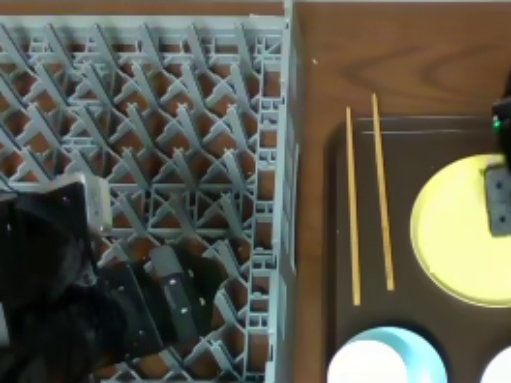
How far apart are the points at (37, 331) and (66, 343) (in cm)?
2.0
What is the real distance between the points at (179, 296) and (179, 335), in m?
0.028
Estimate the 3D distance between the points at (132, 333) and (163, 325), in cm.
2.1
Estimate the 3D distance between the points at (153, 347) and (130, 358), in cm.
2.3
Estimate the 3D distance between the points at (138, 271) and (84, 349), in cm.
6.2
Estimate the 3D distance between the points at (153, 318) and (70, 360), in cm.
6.2
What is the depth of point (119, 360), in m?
0.603
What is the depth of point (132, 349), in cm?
59.5
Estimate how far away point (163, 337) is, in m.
0.589
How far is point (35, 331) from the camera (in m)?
0.527
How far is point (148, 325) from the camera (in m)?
0.584
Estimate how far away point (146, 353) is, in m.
0.591
